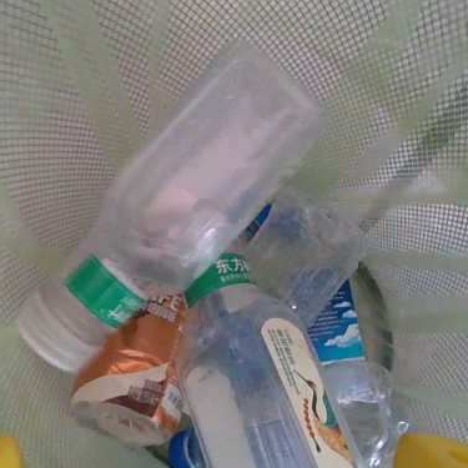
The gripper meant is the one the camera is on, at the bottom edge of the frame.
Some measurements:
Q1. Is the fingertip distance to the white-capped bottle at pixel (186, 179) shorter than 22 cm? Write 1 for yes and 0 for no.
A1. 1

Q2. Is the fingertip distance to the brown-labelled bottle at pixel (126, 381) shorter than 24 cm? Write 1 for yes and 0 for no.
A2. 1

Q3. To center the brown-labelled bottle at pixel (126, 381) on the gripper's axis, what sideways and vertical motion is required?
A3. 3.5 cm left, 6.7 cm down

